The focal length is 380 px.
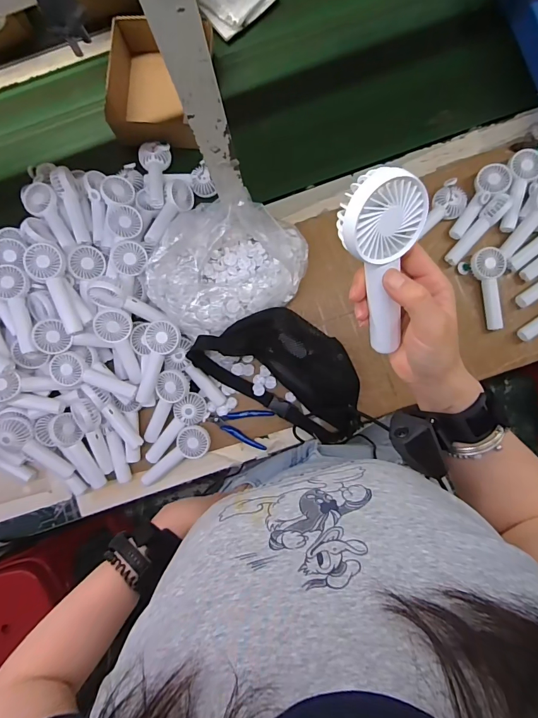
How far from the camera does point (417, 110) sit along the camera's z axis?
733mm

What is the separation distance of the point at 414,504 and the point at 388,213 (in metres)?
0.192

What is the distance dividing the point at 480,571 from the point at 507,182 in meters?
0.677

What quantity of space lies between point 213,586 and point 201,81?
424 millimetres

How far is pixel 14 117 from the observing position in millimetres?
774

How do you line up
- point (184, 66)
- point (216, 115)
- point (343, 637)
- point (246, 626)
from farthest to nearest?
point (216, 115) → point (184, 66) → point (246, 626) → point (343, 637)

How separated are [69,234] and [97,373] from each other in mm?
250

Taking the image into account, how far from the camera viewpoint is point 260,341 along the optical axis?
633 mm

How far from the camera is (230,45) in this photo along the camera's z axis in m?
0.736

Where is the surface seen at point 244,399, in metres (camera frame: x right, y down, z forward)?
(-0.045, 0.072, 0.691)

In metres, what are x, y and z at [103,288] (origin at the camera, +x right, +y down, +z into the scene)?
(-0.259, -0.112, 0.595)

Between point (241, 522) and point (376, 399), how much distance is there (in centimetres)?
46.0

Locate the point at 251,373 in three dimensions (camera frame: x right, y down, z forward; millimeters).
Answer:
(-31, 26, 690)

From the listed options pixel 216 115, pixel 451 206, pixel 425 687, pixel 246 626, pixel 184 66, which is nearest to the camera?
pixel 425 687

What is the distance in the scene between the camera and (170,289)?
0.594 m

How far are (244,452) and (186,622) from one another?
462mm

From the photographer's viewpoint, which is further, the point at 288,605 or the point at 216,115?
the point at 216,115

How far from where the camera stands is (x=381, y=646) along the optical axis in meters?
0.190

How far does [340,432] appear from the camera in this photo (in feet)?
2.219

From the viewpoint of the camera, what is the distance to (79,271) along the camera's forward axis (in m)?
0.616

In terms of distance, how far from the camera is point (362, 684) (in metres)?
0.177

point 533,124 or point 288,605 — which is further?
point 533,124

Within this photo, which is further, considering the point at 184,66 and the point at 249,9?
the point at 249,9
